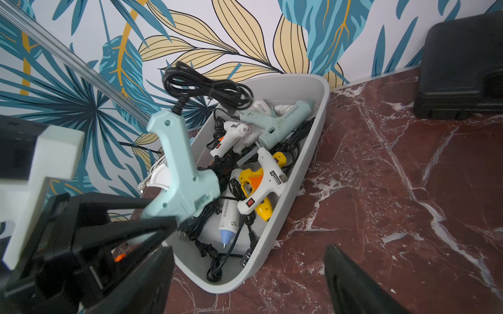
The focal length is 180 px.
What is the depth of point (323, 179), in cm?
36.7
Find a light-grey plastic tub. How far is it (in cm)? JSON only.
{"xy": [280, 89], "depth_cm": 49.9}
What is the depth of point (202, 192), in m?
0.20
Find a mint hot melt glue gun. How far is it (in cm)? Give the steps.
Position in the image: (182, 201)
Endpoints: (179, 222), (185, 124)
Apparent size = √((185 − 179)² + (222 − 124)²) = 98 px
Physical size ≈ 10.3 cm
Depth = focal length × physical size / apparent size = 180 × 10.3 / 98 = 18.9 cm
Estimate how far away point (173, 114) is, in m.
0.17
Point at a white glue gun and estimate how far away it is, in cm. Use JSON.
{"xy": [273, 183], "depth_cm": 34.1}
